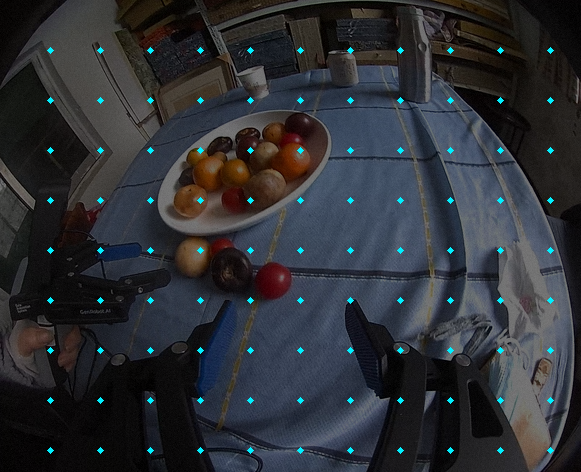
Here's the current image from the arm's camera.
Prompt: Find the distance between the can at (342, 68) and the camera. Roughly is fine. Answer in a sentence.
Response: In this image, the depth of the can at (342, 68) is roughly 37 cm.

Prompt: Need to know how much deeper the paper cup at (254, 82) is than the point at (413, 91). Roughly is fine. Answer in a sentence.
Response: With the point at (413, 91) set to zero depth, the paper cup at (254, 82) sits at 13 cm.

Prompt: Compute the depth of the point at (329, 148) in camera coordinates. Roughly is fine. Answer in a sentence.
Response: The z-distance from the camera to the point at (329, 148) is 24 cm.

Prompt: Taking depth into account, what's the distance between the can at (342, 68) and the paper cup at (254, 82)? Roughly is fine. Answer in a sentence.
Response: The direct distance between the can at (342, 68) and the paper cup at (254, 82) works out to 22 cm.

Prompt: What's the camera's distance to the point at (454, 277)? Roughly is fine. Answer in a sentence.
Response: The image puts the point at (454, 277) at a depth of 16 cm.

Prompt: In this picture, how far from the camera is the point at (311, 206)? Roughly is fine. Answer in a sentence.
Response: The camera sees the point at (311, 206) at a depth of 25 cm.

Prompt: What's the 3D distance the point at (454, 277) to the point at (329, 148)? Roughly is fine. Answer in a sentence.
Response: A string stretched from the point at (454, 277) to the point at (329, 148) would measure 19 cm.

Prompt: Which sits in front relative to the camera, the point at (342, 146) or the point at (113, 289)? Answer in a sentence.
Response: Between the point at (342, 146) and the point at (113, 289), the one more in the foreground is the point at (113, 289).

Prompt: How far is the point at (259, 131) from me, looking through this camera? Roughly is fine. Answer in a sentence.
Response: The camera's distance to the point at (259, 131) comes out to 34 cm.

